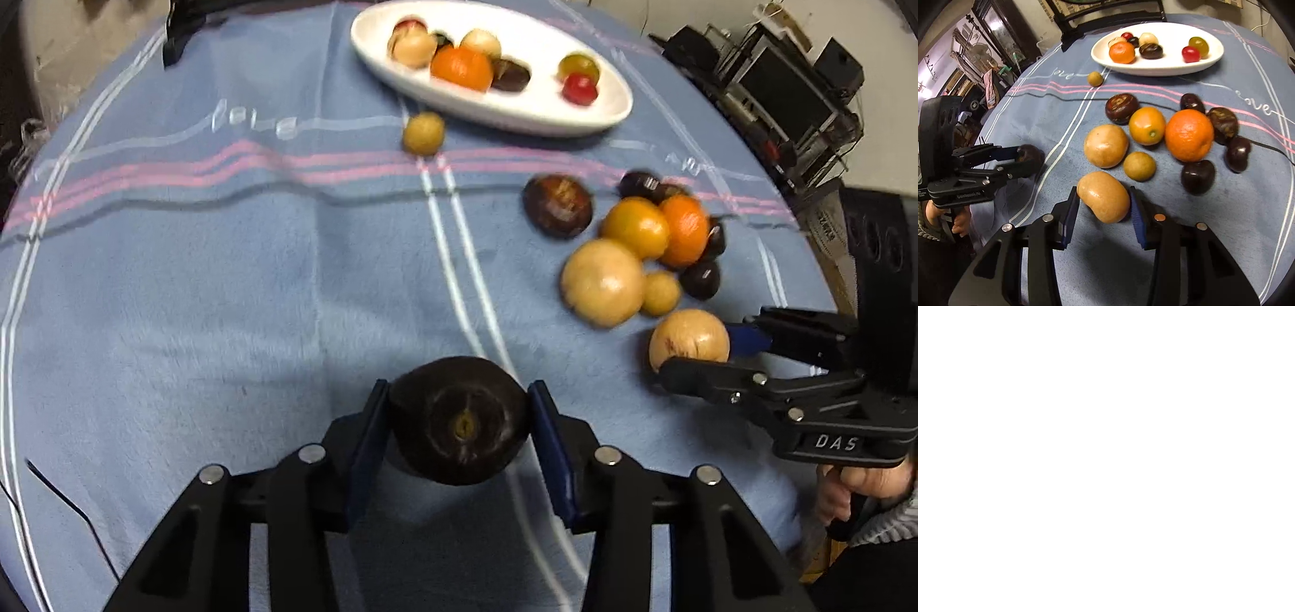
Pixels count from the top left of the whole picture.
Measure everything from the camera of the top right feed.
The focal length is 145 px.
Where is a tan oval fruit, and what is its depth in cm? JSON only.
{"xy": [1104, 197], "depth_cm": 9.5}
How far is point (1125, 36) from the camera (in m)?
0.235
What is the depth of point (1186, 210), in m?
0.103
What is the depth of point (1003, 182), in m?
0.121
